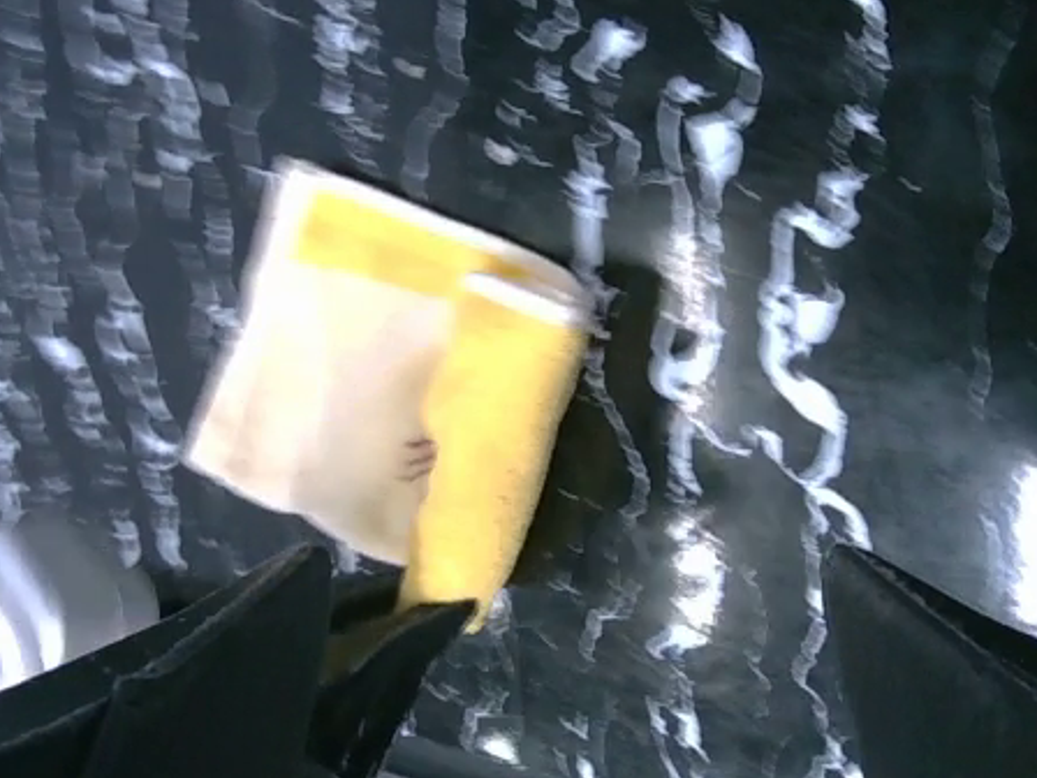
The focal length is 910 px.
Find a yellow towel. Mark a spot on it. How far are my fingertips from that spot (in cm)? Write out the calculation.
Where the fingertips would meet: pixel (574, 568), depth ≈ 14.9 cm
Yellow towel: pixel (357, 383), depth ≈ 36.1 cm
Forward = object depth − fingertip depth = 36.1 − 14.9 = 21.2 cm
Right of the fingertips ≈ -8.9 cm
Down from the fingertips ≈ -4.6 cm
Straight-line distance = √(forward² + right² + down²) = √(21.2² + (-8.9)² + (-4.6)²) = 23.4 cm
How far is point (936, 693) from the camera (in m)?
0.104
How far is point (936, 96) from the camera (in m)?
0.256
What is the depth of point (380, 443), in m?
0.362
